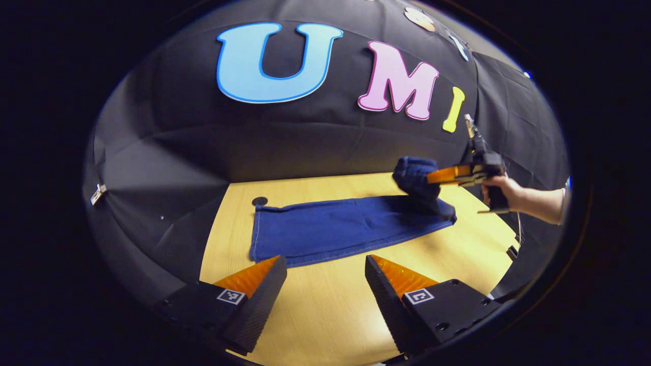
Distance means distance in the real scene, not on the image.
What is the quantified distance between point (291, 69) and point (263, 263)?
1.439 ft

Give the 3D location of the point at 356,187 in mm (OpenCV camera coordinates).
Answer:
(116, 6, 587)

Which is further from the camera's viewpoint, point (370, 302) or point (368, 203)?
point (368, 203)

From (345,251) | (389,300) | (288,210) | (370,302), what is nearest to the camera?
(389,300)

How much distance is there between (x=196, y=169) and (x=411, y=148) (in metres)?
0.841

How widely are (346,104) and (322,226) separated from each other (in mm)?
399

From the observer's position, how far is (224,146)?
1.387ft

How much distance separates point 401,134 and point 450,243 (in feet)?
1.538

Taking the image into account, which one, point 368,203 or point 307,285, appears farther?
point 368,203

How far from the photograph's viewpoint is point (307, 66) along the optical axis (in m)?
0.298

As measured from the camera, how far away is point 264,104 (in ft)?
1.167

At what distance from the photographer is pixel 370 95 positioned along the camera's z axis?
405 mm

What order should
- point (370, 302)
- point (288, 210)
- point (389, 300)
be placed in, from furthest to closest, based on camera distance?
point (288, 210), point (370, 302), point (389, 300)

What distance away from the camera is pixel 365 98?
41.2 centimetres

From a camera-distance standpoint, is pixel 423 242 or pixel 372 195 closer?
pixel 423 242

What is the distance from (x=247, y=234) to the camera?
37.3 cm

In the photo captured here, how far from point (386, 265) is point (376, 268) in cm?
1.1

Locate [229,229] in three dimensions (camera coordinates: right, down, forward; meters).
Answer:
(-0.264, 0.135, 0.378)

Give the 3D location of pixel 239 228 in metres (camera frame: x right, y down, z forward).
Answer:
(-0.233, 0.131, 0.387)

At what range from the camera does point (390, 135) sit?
21.29 inches

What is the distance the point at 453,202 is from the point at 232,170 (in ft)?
2.858

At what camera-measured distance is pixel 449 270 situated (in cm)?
27.0

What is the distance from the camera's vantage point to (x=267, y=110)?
1.225ft
